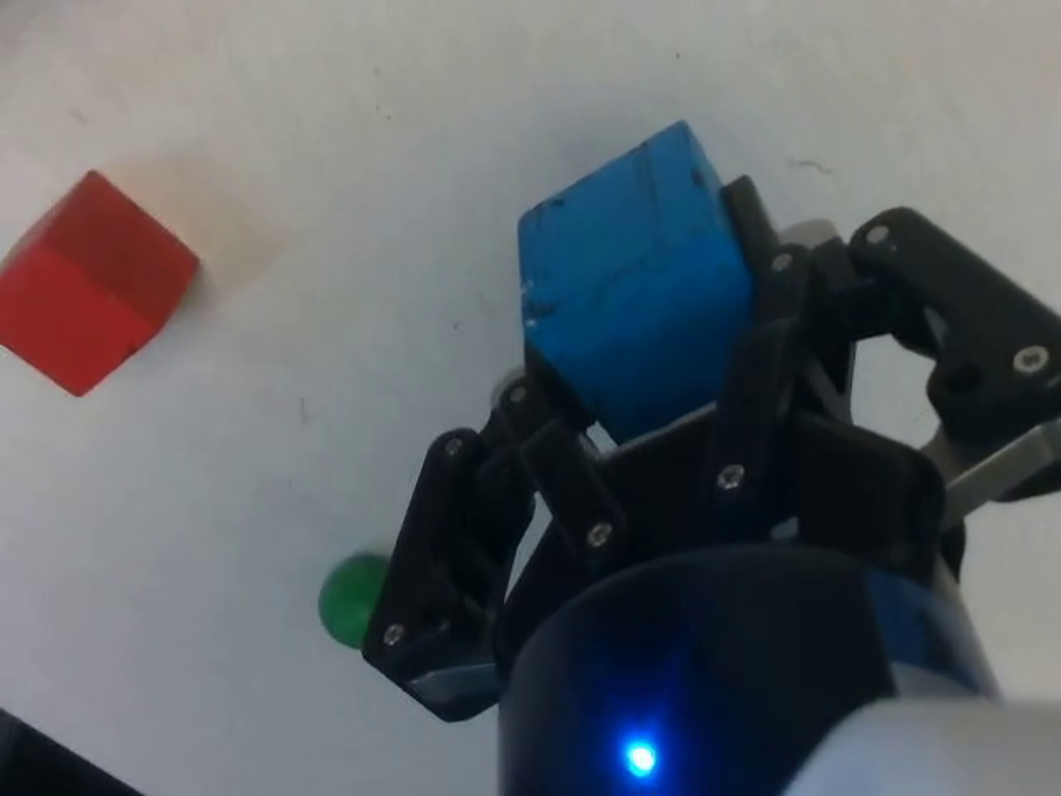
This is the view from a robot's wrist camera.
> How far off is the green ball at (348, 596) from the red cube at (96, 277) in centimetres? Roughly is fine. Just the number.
20
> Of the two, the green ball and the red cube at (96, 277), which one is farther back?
green ball
